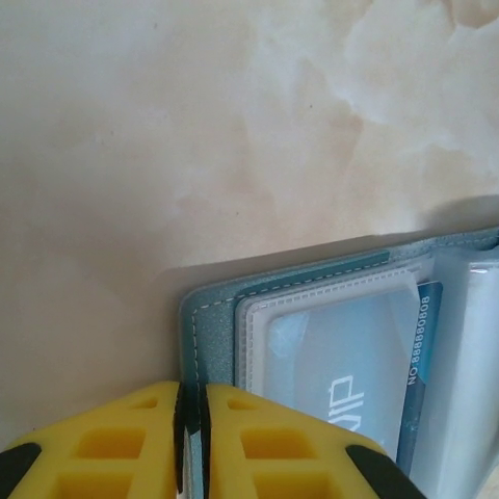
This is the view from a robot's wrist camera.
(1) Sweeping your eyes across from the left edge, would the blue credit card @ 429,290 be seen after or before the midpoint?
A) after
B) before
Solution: A) after
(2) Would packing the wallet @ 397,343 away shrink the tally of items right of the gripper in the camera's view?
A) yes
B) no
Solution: A) yes
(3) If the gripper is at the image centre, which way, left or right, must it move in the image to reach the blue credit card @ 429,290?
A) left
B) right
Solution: B) right
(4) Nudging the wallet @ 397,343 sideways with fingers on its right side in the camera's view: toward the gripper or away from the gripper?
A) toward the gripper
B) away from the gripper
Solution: A) toward the gripper
